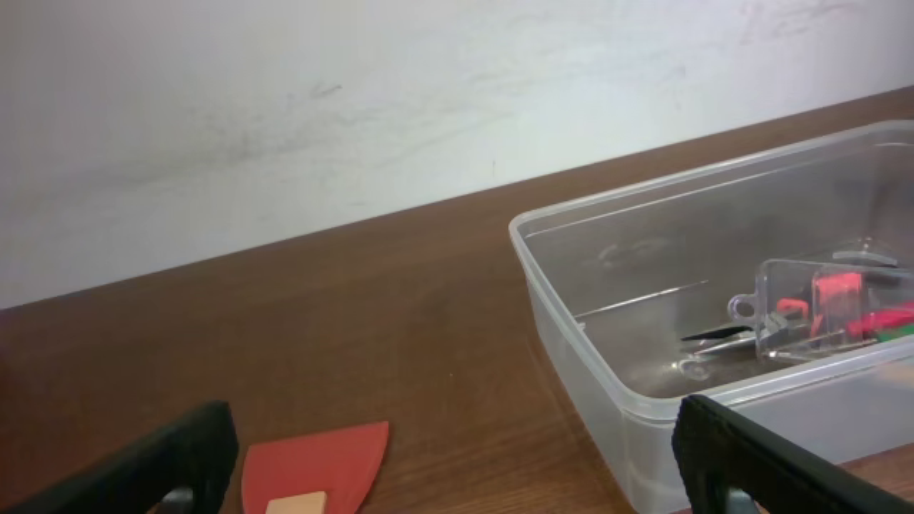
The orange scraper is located two hundred thirty-two millimetres from the end effector's fingertips.
